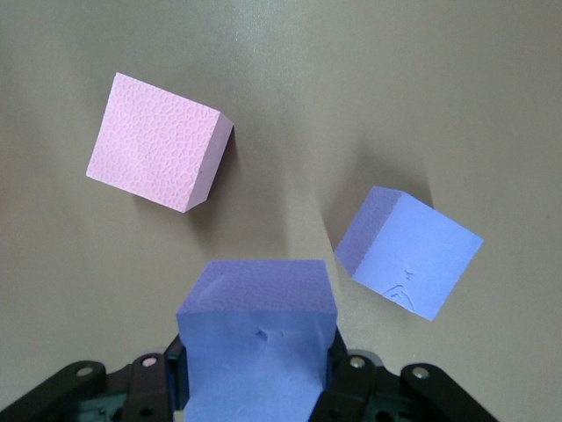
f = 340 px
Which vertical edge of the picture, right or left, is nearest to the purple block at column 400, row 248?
right

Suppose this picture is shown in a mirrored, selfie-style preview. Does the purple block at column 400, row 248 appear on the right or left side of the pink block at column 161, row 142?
left

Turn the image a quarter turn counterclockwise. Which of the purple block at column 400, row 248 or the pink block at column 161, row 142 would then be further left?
the pink block

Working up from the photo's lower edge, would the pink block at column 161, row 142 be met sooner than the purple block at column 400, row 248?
no

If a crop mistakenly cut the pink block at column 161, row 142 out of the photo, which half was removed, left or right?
left

